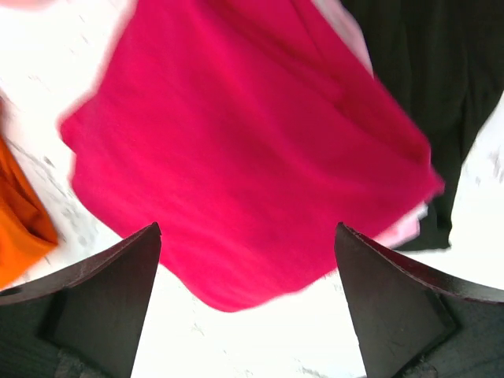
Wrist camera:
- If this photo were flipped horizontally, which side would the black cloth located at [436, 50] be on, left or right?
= left
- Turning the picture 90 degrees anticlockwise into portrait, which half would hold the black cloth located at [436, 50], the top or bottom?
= top
